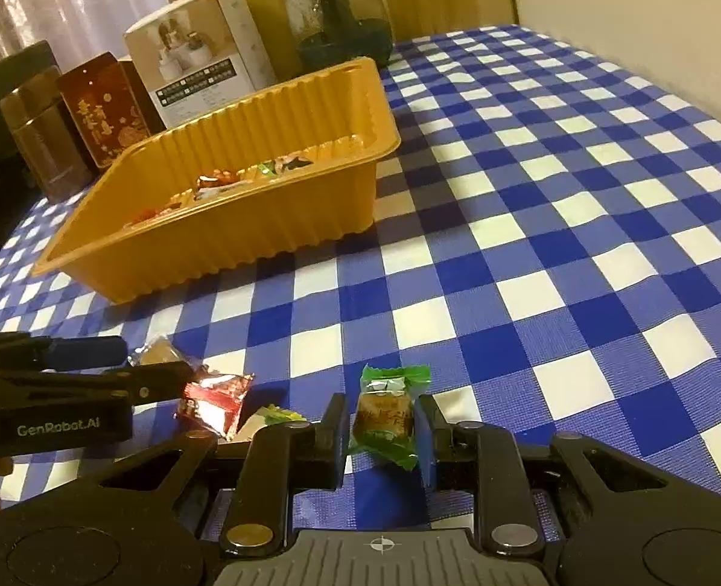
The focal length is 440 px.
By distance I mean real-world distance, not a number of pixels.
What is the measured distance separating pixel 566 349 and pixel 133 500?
179 mm

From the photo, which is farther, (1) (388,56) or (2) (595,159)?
(1) (388,56)

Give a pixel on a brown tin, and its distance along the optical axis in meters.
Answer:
[47,145], 0.522 meters

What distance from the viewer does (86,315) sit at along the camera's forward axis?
0.325 meters

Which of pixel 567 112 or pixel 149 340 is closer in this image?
pixel 149 340

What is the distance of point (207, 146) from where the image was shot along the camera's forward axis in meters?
0.414

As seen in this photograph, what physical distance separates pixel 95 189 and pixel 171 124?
218 millimetres

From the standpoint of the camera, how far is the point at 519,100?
382mm

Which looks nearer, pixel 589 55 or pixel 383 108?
pixel 383 108

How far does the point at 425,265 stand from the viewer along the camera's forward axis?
0.825ft

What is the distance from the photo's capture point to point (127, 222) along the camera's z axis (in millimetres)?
377

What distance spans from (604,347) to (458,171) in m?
0.182

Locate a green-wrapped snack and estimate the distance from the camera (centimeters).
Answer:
[385, 413], 14.0 centimeters

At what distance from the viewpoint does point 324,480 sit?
89mm

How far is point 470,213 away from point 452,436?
0.667ft

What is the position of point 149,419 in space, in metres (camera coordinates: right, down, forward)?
(-0.118, 0.070, 0.226)

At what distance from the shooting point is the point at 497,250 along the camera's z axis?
0.244m

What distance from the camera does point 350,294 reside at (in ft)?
0.824

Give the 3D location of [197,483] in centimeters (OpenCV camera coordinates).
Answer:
(-3.0, 3.5, 7.4)
